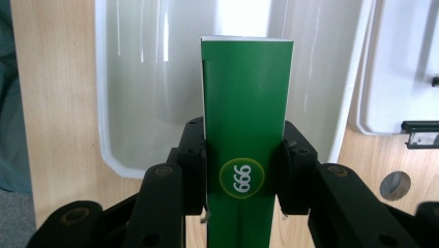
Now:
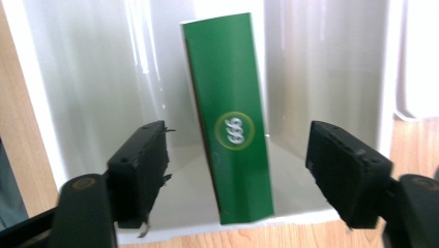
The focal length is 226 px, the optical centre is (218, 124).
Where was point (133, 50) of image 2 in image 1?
[153, 37]
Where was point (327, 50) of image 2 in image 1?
[312, 66]
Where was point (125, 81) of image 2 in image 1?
[142, 62]
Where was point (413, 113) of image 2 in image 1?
[370, 128]
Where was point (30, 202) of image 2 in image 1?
[33, 155]
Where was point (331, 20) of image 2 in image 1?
[319, 43]
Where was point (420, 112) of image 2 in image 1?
[376, 128]
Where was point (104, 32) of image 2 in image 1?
[132, 17]
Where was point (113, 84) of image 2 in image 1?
[132, 62]
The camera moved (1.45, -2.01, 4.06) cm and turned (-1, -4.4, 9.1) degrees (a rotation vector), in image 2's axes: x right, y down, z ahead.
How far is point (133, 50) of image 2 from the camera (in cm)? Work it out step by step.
In image 1: (153, 37)
Lens distortion: small
Without the rotation = (153, 37) rotated by (1, 4.4, -9.1) degrees = (158, 44)
Disparity in x = 158 - 133 = 25 px
Pixels from centre = 158 - 218 = -60 px
Depth = (focal length * move right - pixels from centre * move ahead) / disparity = (226 * 1.45 - (-60) * 4.06) / 25 = (327.7 - (-243.6)) / 25 = 571.3 / 25 = 22.9 cm
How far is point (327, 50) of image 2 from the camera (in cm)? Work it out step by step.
In image 1: (312, 66)
Lens distortion: small
Without the rotation = (312, 66) rotated by (1, 4.4, -9.1) degrees = (322, 44)
Disparity in y = 44 - 50 = -6 px, too small to triangulate
Estimated depth: about 22.1 cm
